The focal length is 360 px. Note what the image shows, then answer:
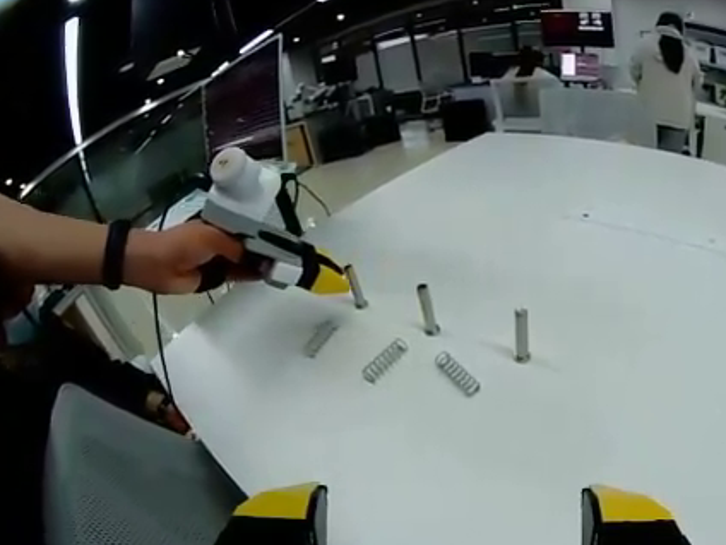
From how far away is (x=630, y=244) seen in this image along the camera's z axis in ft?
1.340

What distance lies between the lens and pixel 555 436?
22.8cm

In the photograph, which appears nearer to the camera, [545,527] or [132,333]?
[545,527]

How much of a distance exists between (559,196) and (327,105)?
17.332 feet

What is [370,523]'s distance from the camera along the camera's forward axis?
0.219 m

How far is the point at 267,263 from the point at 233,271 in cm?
4.2

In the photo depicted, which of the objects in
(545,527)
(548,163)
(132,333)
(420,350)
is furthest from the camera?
(132,333)

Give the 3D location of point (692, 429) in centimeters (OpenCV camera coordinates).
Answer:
(25.6, 11.6, 17.6)

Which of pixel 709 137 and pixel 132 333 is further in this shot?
pixel 132 333

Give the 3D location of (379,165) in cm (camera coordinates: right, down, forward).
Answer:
(15.1, -128.0, 421.5)

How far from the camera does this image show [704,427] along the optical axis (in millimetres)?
171

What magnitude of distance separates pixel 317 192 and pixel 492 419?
12.649ft

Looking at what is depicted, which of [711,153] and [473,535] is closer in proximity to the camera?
[473,535]

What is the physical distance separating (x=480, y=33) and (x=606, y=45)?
2.724m

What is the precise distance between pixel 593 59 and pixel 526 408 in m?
3.484

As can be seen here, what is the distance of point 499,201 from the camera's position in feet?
2.046

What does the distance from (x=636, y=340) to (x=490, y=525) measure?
0.230 meters

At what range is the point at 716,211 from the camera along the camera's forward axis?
0.427 meters

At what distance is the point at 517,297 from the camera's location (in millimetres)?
384

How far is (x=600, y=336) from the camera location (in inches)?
11.61

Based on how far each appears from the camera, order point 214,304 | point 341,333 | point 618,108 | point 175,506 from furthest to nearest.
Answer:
point 618,108 > point 214,304 > point 341,333 > point 175,506

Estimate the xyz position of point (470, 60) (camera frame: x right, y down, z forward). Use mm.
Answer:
(1315, -3123, 4452)

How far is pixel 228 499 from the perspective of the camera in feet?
0.975
